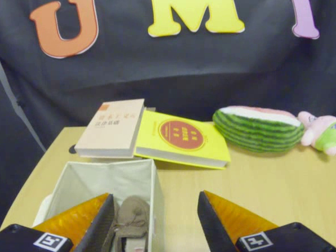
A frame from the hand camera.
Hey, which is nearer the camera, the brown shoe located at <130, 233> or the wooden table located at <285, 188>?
the brown shoe

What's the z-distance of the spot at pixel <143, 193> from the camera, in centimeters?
39.6 centimeters

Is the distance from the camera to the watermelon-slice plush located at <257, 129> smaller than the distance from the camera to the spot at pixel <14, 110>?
yes

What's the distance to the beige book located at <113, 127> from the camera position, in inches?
21.0 inches

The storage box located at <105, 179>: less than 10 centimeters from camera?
no

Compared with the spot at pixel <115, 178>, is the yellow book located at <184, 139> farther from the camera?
yes

